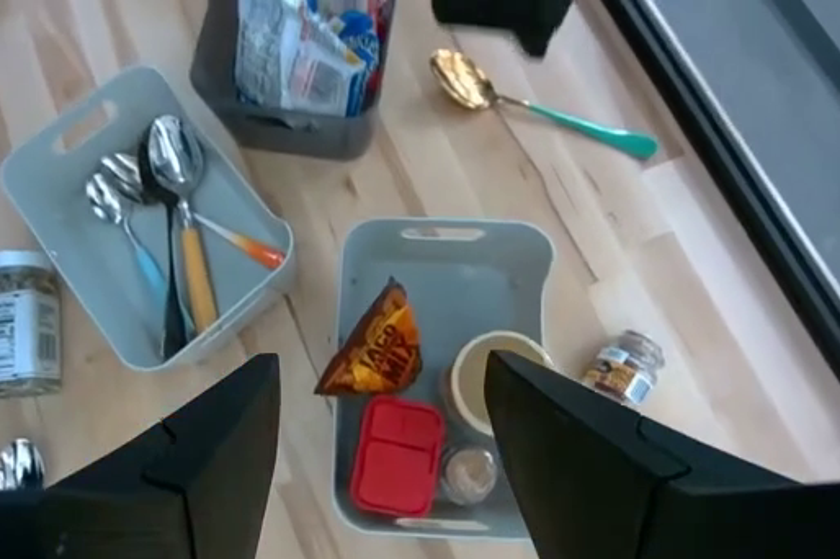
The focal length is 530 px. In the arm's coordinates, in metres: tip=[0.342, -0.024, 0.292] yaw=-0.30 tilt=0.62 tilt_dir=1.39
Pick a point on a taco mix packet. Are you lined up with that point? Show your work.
Taco mix packet: at (371, 347)
Where the gripper would land if lowered straight down: (392, 415)
Error right in the image: about -0.012 m
Error up in the image: about 0.041 m
Image right, in the arm's axes = (cos(yaw), sin(yaw)) = (cos(-0.30), sin(-0.30)) = (0.955, -0.296)
Image up, in the arm's axes = (-sin(yaw), cos(yaw)) = (0.296, 0.955)
Move = error right * image right + error up * image up = -0.012 * (0.955, -0.296) + 0.041 * (0.296, 0.955) = (0.001, 0.043) m
Target = tip + move = (0.342, -0.024) + (0.001, 0.043) = (0.343, 0.019) m
Length of the move = sqrt(0.001^2 + 0.043^2) = 0.043 m
Lined up (within 0.02 m)? 0.043 >= 0.02, so no
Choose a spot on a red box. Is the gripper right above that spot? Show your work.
Red box: at (397, 458)
Where the gripper would land if lowered straight down: (392, 415)
Error right in the image: about 0.003 m
Error up in the image: about -0.025 m
Image right, in the arm's axes = (cos(yaw), sin(yaw)) = (cos(-0.30), sin(-0.30)) = (0.955, -0.296)
Image up, in the arm's axes = (-sin(yaw), cos(yaw)) = (0.296, 0.955)
Move = error right * image right + error up * image up = 0.003 * (0.955, -0.296) + (-0.025) * (0.296, 0.955) = (-0.005, -0.025) m
Target = tip + move = (0.342, -0.024) + (-0.005, -0.025) = (0.337, -0.049) m
Length of the move = sqrt((-0.005)^2 + (-0.025)^2) = 0.025 m
Lined up (within 0.02 m)? 0.025 >= 0.02, so no
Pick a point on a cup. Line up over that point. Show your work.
Cup: at (469, 380)
Where the gripper would land if lowered straight down: (392, 415)
Error right in the image: about 0.043 m
Error up in the image: about 0.017 m
Image right, in the arm's axes = (cos(yaw), sin(yaw)) = (cos(-0.30), sin(-0.30)) = (0.955, -0.296)
Image up, in the arm's axes = (-sin(yaw), cos(yaw)) = (0.296, 0.955)
Move = error right * image right + error up * image up = 0.043 * (0.955, -0.296) + 0.017 * (0.296, 0.955) = (0.046, 0.004) m
Target = tip + move = (0.342, -0.024) + (0.046, 0.004) = (0.388, -0.020) m
Length of the move = sqrt(0.046^2 + 0.004^2) = 0.046 m
Lined up already (within 0.02 m)? 0.046 >= 0.02, so no
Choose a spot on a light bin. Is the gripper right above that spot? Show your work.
Light bin: at (518, 260)
Where the gripper would land if lowered straight down: (392, 415)
Error right in the image: about 0.093 m
Error up in the image: about 0.109 m
Image right, in the arm's axes = (cos(yaw), sin(yaw)) = (cos(-0.30), sin(-0.30)) = (0.955, -0.296)
Image up, in the arm's axes = (-sin(yaw), cos(yaw)) = (0.296, 0.955)
Move = error right * image right + error up * image up = 0.093 * (0.955, -0.296) + 0.109 * (0.296, 0.955) = (0.121, 0.077) m
Target = tip + move = (0.342, -0.024) + (0.121, 0.077) = (0.463, 0.053) m
Length of the move = sqrt(0.121^2 + 0.077^2) = 0.143 m
Lined up (within 0.02 m)? 0.143 >= 0.02, so no
